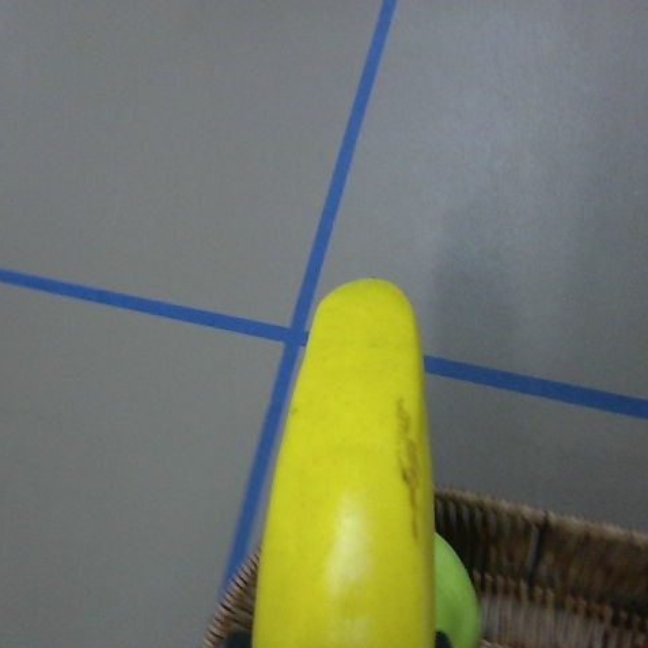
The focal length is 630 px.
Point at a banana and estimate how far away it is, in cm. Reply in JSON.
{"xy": [347, 477], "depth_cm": 14.1}
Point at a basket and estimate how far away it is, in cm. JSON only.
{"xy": [565, 578], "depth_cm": 29.2}
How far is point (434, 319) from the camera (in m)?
0.36
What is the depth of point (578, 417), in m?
0.33
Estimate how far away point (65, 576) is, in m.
0.38
